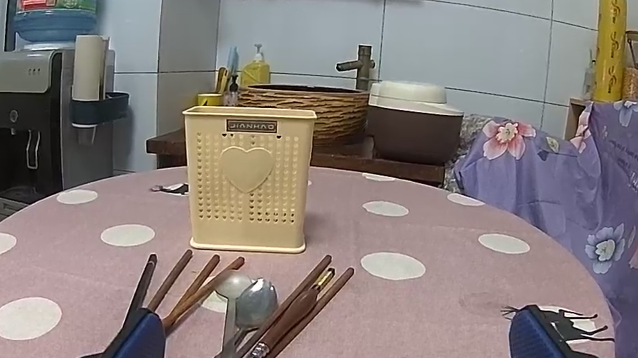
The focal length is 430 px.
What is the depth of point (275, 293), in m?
0.359
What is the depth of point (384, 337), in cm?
33.7
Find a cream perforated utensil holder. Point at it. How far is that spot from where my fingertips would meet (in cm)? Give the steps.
Where the fingertips would meet: at (339, 306), depth: about 12.9 cm
Cream perforated utensil holder: at (248, 157), depth: about 44.7 cm
Forward = object depth - fingertip depth = 44.7 - 12.9 = 31.8 cm
Right of the fingertips: about -9.3 cm
Down from the fingertips: about -6.9 cm
Total distance = sqrt(forward^2 + right^2 + down^2) = sqrt(31.8^2 + (-9.3)^2 + (-6.9)^2) = 33.8 cm
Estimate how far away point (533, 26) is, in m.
1.306
